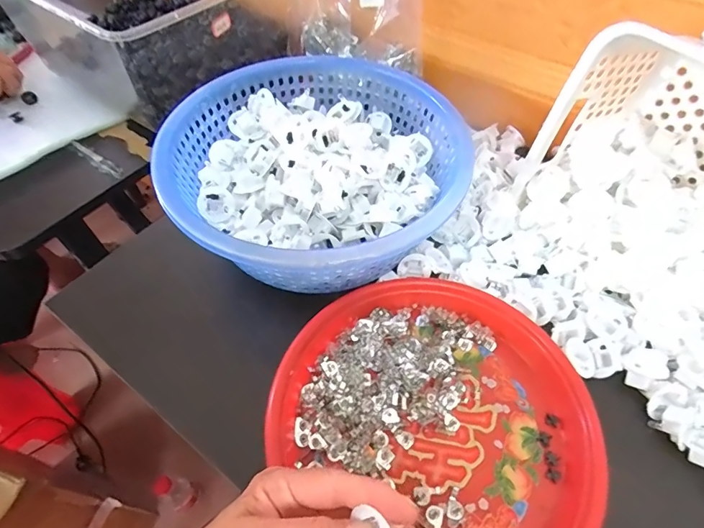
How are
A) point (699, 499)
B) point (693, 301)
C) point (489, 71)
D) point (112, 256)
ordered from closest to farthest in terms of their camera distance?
point (699, 499) < point (693, 301) < point (112, 256) < point (489, 71)

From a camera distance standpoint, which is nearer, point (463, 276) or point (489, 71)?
point (463, 276)

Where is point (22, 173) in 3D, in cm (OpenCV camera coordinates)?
(-39.2, -10.8, 49.8)

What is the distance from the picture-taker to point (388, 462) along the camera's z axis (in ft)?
1.033

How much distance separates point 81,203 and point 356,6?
40.1cm

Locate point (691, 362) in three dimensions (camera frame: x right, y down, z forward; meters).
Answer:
(0.276, 0.080, 0.340)

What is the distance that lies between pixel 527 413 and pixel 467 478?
74 mm

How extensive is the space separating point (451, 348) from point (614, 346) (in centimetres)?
13.7

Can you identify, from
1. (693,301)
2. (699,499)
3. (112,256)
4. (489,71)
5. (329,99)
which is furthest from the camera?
(489,71)

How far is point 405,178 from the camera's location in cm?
40.7

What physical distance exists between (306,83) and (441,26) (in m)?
0.189

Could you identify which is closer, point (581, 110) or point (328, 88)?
point (581, 110)

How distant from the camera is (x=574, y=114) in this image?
15.29 inches

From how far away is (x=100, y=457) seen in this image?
96.7cm

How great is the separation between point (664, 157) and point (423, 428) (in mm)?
337

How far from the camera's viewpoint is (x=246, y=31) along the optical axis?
0.621 metres

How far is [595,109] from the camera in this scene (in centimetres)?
40.2

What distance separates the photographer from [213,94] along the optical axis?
0.430m

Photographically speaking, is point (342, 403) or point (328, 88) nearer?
point (342, 403)

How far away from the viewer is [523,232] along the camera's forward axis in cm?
41.6

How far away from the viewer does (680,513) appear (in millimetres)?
327

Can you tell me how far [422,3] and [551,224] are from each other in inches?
11.74

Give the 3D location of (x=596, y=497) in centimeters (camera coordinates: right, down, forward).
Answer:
(16.7, 16.0, 28.6)
